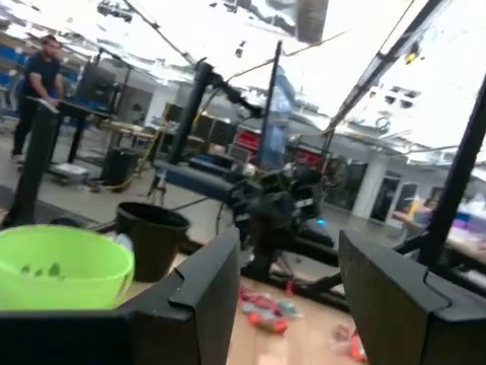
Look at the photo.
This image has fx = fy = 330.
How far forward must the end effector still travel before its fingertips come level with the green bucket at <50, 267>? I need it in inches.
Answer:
About 10.3 inches
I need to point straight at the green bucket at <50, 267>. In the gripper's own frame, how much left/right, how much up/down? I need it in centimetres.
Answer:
Left 28.3 centimetres; down 18.7 centimetres
